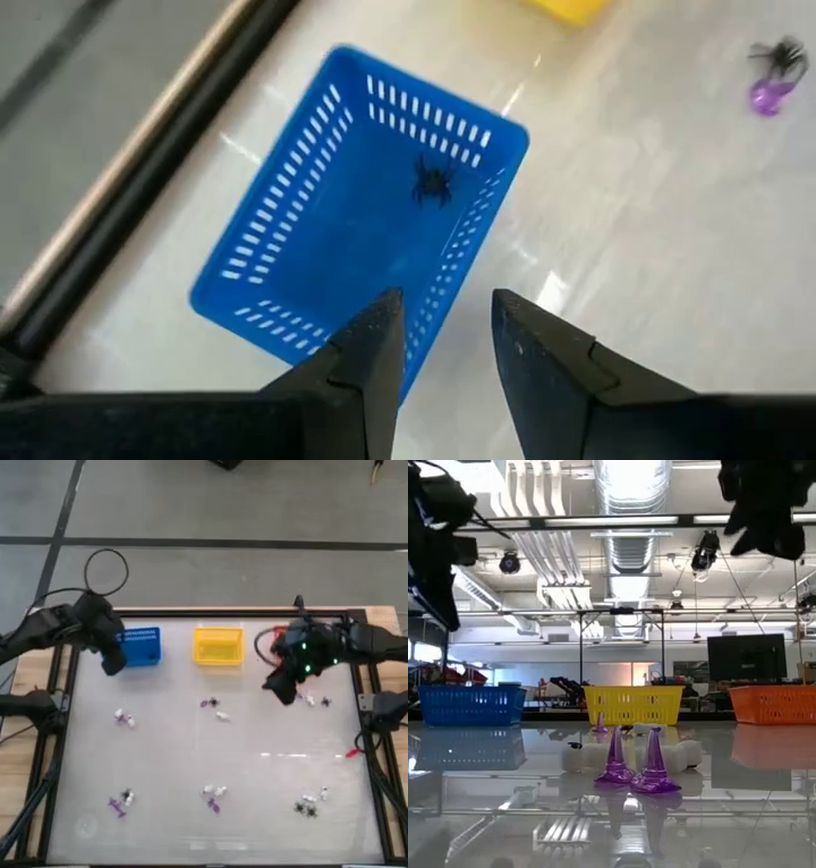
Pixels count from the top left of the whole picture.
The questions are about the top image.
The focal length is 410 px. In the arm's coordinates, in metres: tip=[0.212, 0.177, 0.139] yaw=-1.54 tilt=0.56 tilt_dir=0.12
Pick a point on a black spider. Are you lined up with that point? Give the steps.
Black spider: at (433, 181)
Where the gripper would land: (445, 313)
Error right in the picture: about -0.004 m
Error up in the picture: about 0.080 m
Picture right, in the arm's axes = (cos(yaw), sin(yaw)) = (cos(-1.54), sin(-1.54)) = (0.031, -1.000)
Picture up, in the arm's axes = (-sin(yaw), cos(yaw)) = (1.000, 0.031)
Move = error right * picture right + error up * picture up = -0.004 * (0.031, -1.000) + 0.080 * (1.000, 0.031) = (0.080, 0.006) m
New position = tip + move = (0.212, 0.177) + (0.080, 0.006) = (0.292, 0.183) m
Distance to move = sqrt(0.080^2 + 0.006^2) = 0.080 m
Lined up (within 0.02 m)? 0.080 >= 0.02, so no
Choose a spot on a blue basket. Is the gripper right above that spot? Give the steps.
Blue basket: at (364, 230)
Where the gripper would land: (445, 313)
Error right in the picture: about -0.047 m
Error up in the picture: about 0.051 m
Picture right, in the arm's axes = (cos(yaw), sin(yaw)) = (cos(-1.54), sin(-1.54)) = (0.031, -1.000)
Picture up, in the arm's axes = (-sin(yaw), cos(yaw)) = (1.000, 0.031)
Move = error right * picture right + error up * picture up = -0.047 * (0.031, -1.000) + 0.051 * (1.000, 0.031) = (0.050, 0.049) m
New position = tip + move = (0.212, 0.177) + (0.050, 0.049) = (0.262, 0.226) m
Distance to move = sqrt(0.050^2 + 0.049^2) = 0.070 m
Lined up (within 0.02 m)? 0.070 >= 0.02, so no
